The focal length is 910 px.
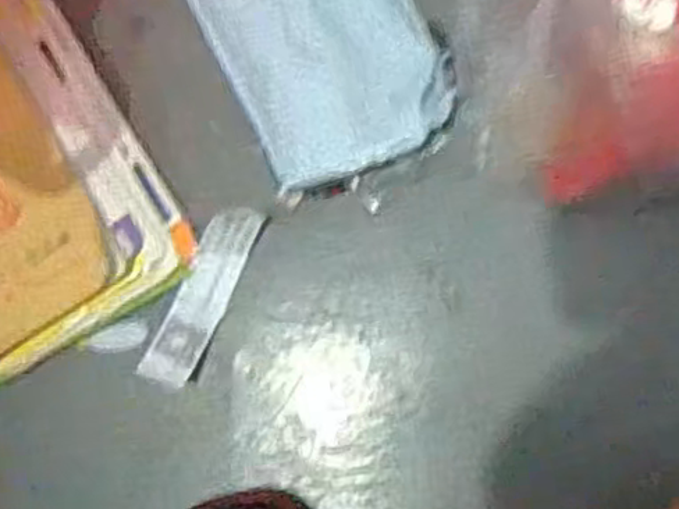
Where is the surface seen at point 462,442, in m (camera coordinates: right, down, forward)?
(0.058, 0.089, 0.431)

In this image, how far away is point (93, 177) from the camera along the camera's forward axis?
0.443m

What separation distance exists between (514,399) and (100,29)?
0.274m

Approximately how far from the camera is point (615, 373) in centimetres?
41.9

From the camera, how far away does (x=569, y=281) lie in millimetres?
424

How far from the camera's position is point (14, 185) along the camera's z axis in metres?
0.440

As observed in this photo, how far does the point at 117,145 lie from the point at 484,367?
0.209m

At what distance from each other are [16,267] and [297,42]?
0.173 metres

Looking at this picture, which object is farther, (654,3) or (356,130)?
(356,130)

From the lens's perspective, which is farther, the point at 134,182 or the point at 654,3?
the point at 134,182

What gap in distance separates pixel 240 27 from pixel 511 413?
0.732 feet

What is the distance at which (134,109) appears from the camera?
1.497ft

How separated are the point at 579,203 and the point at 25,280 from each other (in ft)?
0.866

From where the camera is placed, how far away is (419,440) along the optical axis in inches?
17.06

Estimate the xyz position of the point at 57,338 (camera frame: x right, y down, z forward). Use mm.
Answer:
(-138, 41, 438)

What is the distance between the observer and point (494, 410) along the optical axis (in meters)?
0.429

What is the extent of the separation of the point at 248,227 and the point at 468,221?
10.4cm

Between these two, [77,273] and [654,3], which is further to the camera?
[77,273]

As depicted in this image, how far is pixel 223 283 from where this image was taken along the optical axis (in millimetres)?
439

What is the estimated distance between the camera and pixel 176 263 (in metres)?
0.442

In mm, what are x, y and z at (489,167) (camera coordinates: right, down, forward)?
(68, -40, 427)
